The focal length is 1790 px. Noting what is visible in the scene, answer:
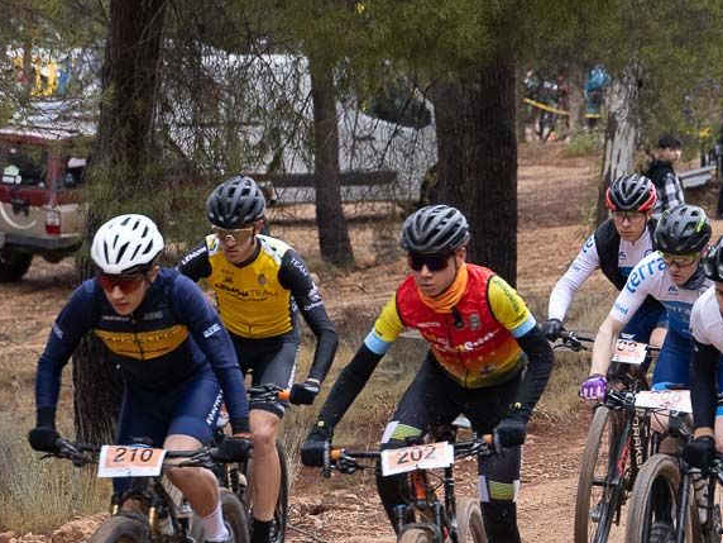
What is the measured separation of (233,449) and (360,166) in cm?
1179

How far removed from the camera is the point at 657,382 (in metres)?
9.46

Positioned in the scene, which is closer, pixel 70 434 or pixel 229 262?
pixel 229 262

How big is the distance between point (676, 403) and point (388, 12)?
460 cm

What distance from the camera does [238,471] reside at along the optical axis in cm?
916

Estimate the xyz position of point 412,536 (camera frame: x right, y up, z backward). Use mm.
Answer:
(195, -1010, -6812)

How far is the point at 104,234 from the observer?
7.46m

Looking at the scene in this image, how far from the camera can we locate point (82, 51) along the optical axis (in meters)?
15.6

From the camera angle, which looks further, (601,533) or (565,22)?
(565,22)

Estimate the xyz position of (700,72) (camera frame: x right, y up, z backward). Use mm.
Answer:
(3020, 1767, -15886)

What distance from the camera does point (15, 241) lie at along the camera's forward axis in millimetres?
26414

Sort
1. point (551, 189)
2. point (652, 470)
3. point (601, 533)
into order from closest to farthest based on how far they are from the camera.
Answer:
point (652, 470) → point (601, 533) → point (551, 189)

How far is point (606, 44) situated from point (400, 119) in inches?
104

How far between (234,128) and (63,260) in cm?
1380

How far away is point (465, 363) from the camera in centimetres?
778

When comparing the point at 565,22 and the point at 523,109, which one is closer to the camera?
the point at 565,22

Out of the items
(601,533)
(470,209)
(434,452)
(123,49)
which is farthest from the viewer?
(470,209)

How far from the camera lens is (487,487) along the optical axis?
741 centimetres

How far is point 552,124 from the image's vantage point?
46095 mm

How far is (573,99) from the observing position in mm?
38439

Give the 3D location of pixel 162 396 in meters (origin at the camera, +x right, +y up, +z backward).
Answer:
(-0.88, -0.56, -7.98)

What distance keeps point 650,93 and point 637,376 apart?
7.13 m

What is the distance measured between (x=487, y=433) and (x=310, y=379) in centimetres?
150
